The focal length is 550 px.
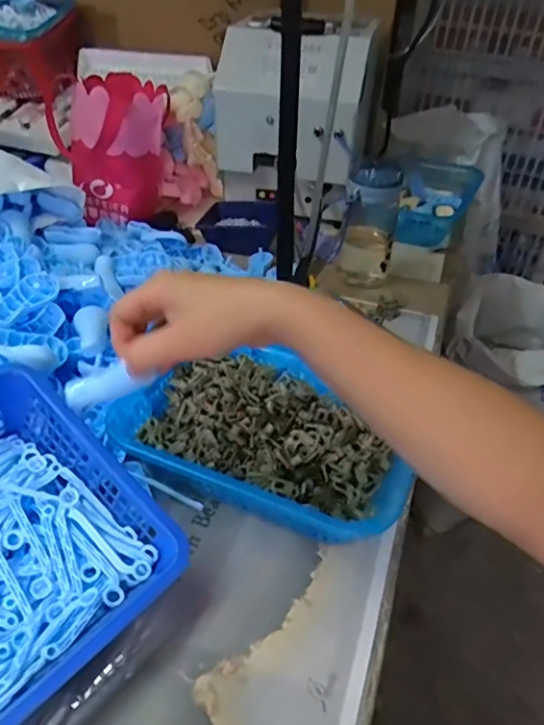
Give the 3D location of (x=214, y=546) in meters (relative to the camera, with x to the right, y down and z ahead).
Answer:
(-0.047, 0.151, 0.449)

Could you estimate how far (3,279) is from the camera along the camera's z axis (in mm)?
545

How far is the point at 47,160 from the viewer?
1.060 meters

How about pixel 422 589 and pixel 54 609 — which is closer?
pixel 54 609

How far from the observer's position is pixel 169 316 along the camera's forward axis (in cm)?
36.9

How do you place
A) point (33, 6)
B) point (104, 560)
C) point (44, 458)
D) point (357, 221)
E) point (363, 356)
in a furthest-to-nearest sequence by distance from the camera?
point (33, 6)
point (357, 221)
point (44, 458)
point (104, 560)
point (363, 356)

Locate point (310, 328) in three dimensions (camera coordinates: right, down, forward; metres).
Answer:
(0.024, -0.021, 0.337)

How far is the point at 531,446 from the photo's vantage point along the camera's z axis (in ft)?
1.029

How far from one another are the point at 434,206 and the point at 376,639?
81.1 centimetres

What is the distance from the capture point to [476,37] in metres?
1.649

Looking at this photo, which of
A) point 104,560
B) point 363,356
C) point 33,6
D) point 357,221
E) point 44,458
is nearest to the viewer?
point 363,356

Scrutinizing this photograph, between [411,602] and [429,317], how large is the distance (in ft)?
2.132

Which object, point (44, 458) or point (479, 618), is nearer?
point (44, 458)

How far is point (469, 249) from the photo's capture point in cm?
138.2

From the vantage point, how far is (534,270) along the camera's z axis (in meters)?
2.013

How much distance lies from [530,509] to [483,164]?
1.166 m

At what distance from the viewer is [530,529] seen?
318mm

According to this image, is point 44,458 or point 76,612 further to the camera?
point 44,458

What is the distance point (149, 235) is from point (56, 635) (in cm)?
57.5

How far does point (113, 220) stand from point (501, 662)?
104.7cm

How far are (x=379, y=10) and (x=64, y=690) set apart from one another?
113.3 cm

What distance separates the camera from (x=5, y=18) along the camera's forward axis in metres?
1.004

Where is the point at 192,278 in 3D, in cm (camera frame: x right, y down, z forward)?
(-5.2, -5.5, 36.0)
